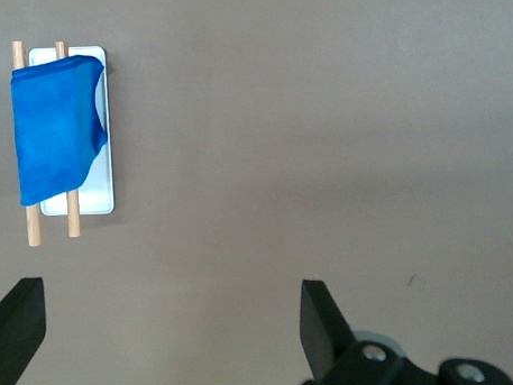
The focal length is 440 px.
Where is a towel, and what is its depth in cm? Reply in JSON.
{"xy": [60, 136], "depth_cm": 51.4}
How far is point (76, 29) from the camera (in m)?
0.612
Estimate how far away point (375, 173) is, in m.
0.636
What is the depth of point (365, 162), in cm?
63.3
